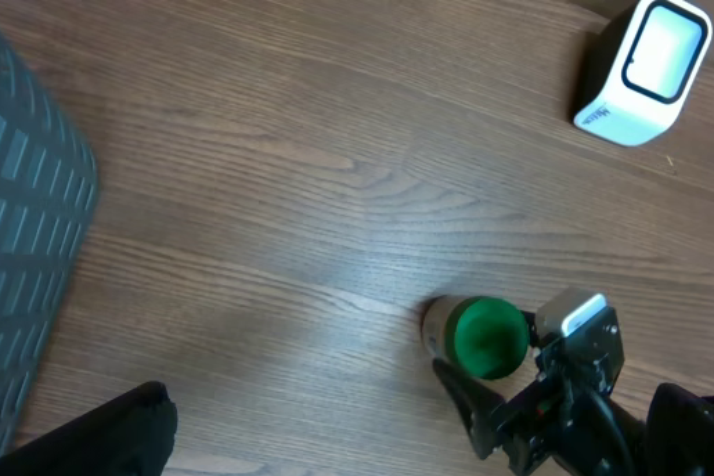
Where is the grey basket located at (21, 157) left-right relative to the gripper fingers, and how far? Left 18.9 centimeters
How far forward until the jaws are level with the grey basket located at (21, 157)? 15.2 centimeters
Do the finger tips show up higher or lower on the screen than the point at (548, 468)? Higher
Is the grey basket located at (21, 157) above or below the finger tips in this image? Above
